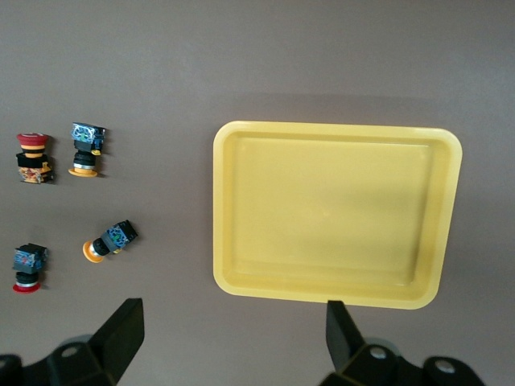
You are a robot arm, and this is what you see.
Right now, the yellow tray at (333, 212) is 32.9 cm from the gripper tips.
